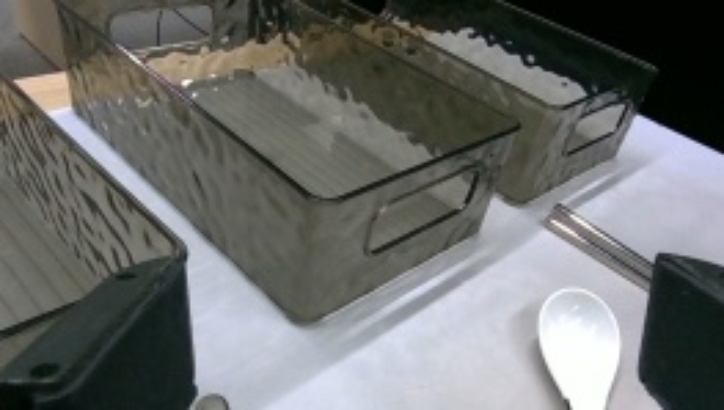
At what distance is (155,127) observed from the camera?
330mm

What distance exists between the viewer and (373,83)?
0.412 meters

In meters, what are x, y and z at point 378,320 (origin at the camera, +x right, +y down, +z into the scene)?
(0.008, 0.059, 0.300)

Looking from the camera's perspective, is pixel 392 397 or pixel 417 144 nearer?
pixel 392 397

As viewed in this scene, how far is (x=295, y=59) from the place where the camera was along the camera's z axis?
1.527ft

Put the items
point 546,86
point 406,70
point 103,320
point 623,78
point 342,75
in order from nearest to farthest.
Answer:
point 103,320, point 406,70, point 342,75, point 623,78, point 546,86

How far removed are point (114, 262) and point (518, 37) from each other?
0.410 meters

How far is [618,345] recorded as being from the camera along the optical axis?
0.952ft

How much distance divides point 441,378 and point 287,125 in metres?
0.239

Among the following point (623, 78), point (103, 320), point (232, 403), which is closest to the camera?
point (103, 320)

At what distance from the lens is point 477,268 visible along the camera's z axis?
348 millimetres

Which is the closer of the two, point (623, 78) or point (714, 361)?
point (714, 361)

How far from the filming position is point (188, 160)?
1.027 feet

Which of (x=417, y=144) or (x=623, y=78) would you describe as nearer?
(x=417, y=144)

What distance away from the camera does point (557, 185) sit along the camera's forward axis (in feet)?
1.435

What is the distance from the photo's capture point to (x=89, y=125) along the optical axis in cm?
40.3

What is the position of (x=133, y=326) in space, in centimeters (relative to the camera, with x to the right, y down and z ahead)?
(-2.6, 1.4, 6.8)

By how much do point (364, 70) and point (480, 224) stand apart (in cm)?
13.4

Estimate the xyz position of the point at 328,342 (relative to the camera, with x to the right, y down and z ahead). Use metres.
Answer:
(-0.016, 0.066, 0.282)

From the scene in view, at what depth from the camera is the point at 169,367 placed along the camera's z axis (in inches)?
3.14

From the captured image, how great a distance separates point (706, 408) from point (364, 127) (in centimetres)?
36.4

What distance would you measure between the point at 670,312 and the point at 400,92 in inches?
12.66

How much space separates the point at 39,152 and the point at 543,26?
0.406 m
